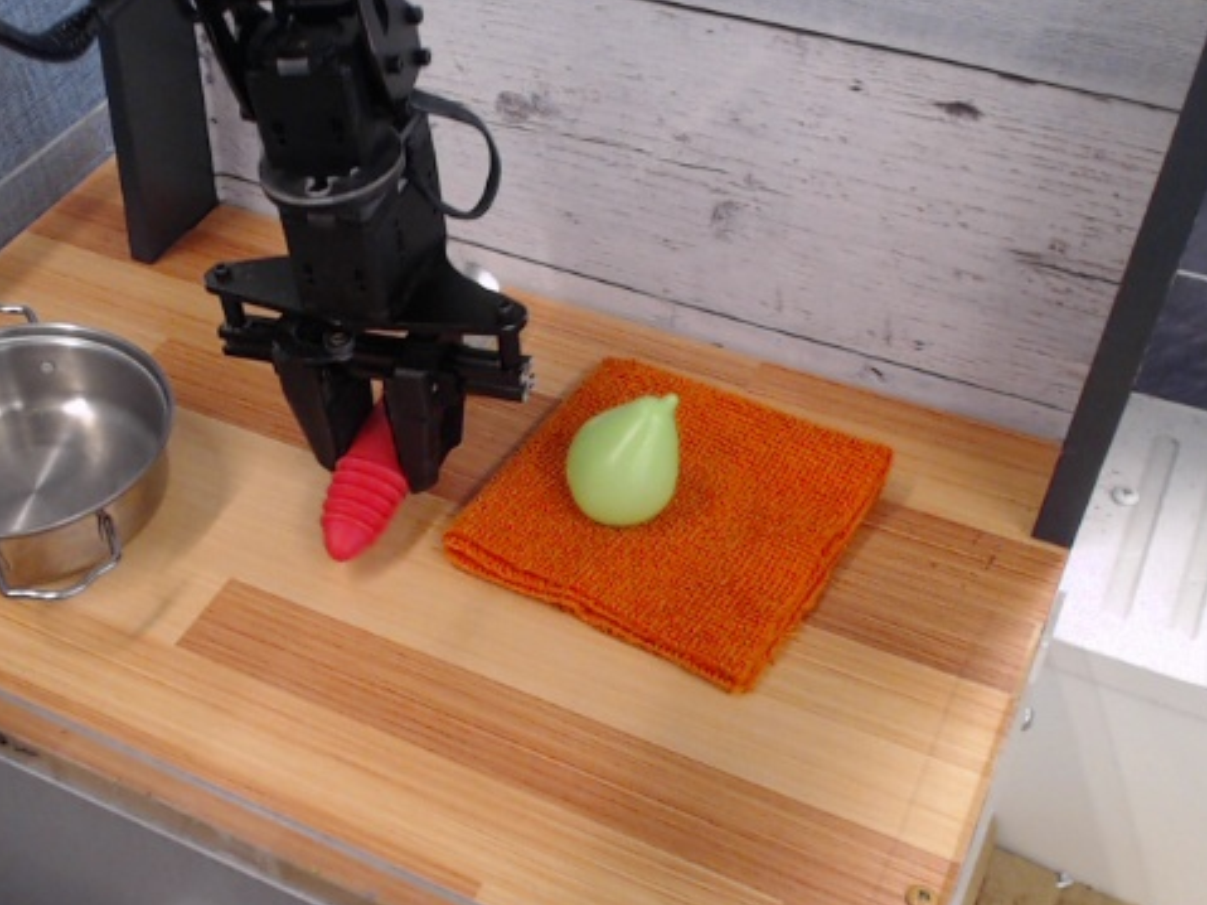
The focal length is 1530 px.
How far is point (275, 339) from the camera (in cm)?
45.9
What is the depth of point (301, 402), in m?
0.466
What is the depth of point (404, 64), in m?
0.400
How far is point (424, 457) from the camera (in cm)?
46.3
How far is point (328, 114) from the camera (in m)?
0.391
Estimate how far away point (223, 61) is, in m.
0.389
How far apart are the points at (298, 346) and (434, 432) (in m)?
0.048
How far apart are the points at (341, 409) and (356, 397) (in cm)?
1.0
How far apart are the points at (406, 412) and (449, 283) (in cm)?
3.9
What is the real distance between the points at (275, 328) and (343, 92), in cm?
10.0
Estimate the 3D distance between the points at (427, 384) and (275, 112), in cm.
8.9
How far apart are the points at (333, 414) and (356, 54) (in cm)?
12.2
